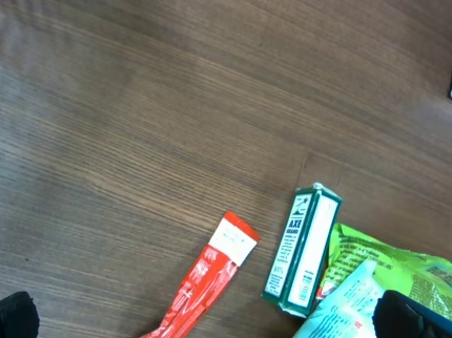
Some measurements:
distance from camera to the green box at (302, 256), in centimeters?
25.2
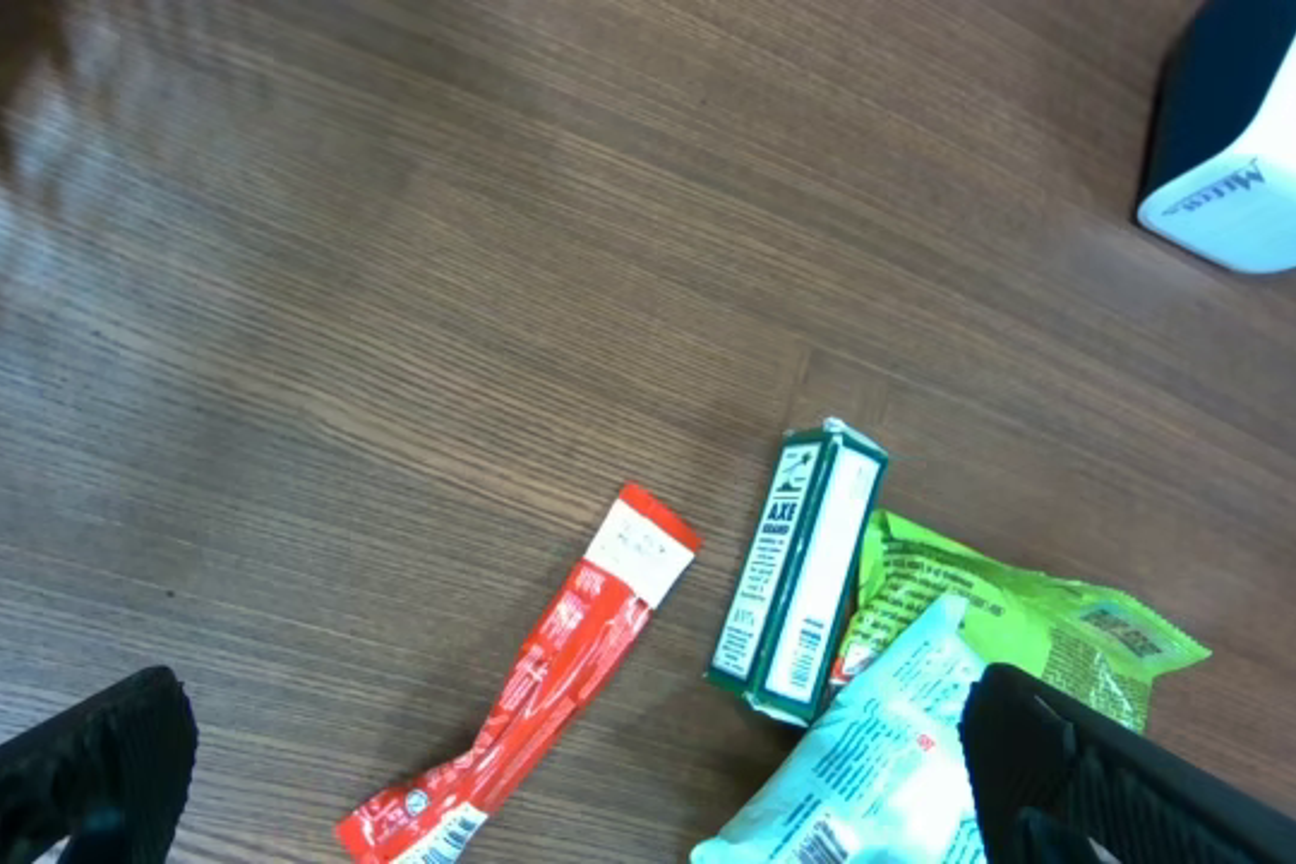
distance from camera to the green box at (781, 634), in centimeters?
24.9
